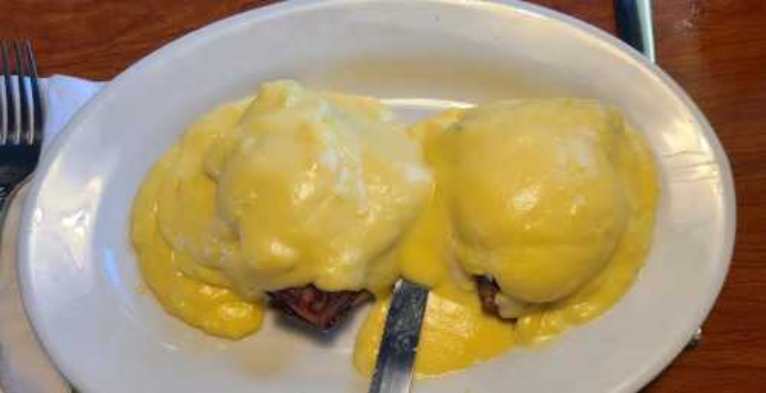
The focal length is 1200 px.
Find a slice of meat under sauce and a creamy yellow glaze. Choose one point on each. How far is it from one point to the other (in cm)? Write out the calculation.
Slice of meat under sauce: pixel (316, 305), depth ≈ 49.1 cm
Creamy yellow glaze: pixel (394, 214), depth ≈ 49.1 cm
Gap in the image plane ≈ 4.9 cm
Depth gap = 49.1 - 49.1 = 0.0 cm
Distance = sqrt(gap in the image plane^2 + depth gap^2) = sqrt(4.9^2 + 0.0^2) = 4.9 cm
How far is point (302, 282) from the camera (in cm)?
48.7
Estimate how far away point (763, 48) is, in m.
0.58
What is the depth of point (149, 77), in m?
0.55
